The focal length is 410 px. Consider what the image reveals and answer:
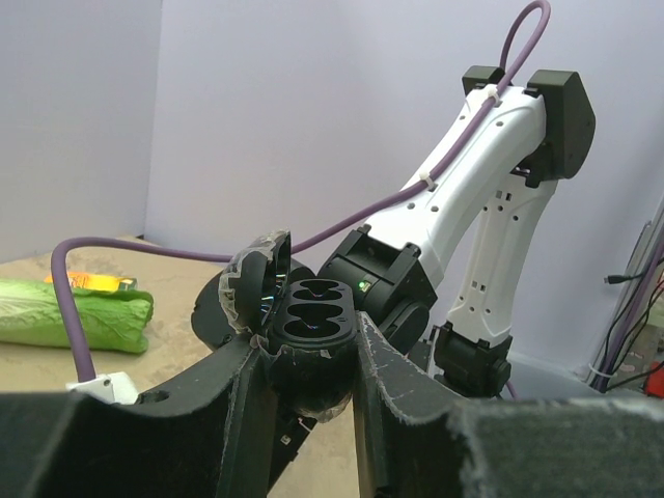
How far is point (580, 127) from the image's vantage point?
1.198 feet

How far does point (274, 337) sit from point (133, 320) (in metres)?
0.483

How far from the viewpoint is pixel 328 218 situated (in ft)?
2.779

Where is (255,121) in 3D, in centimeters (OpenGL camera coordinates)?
(-17.5, 27.6, -85.4)

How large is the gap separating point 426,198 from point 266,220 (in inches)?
24.66

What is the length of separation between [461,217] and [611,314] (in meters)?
0.575

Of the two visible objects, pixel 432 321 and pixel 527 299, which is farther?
pixel 432 321

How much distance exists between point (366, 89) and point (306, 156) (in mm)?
176

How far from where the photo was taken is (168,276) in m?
0.794

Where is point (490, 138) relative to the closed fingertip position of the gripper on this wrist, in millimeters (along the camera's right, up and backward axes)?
(129, 115, -172)

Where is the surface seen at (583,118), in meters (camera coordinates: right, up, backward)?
(0.223, 0.122, -0.364)

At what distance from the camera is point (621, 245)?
27.20 inches

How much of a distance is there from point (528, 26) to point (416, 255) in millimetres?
592

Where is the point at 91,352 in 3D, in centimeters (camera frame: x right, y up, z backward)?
(-32.5, -13.2, -52.7)

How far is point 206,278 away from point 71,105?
1.314 ft

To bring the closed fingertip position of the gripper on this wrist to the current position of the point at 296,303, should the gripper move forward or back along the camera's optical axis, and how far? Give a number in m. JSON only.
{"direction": "back", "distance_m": 0.020}

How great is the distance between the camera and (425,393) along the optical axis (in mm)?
74

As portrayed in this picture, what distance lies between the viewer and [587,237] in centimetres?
70.6

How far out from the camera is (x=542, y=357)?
0.772 metres

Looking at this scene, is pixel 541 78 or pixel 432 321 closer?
pixel 541 78

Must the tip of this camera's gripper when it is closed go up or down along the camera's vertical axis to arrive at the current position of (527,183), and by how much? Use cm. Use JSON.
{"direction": "up", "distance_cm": 9.2}

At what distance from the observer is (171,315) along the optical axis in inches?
25.81

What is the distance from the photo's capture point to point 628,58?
634mm

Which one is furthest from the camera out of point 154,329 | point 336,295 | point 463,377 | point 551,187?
point 154,329

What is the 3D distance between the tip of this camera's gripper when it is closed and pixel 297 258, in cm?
74.3

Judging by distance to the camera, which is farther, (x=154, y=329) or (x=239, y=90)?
(x=239, y=90)

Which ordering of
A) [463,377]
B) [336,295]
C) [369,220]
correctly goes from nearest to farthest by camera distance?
[336,295] → [369,220] → [463,377]
